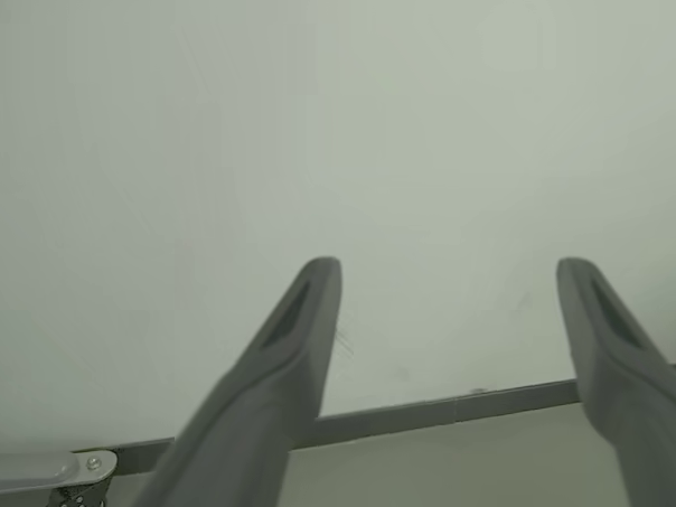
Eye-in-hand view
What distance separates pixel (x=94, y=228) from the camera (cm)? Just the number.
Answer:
65.4
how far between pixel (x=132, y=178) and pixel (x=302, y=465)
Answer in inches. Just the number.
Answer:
17.1
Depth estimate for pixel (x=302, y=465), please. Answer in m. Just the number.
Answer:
0.793
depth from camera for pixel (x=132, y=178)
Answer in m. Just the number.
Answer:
0.632
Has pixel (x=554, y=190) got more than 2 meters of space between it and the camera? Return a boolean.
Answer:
False
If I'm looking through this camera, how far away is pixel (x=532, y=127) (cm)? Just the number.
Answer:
62.2
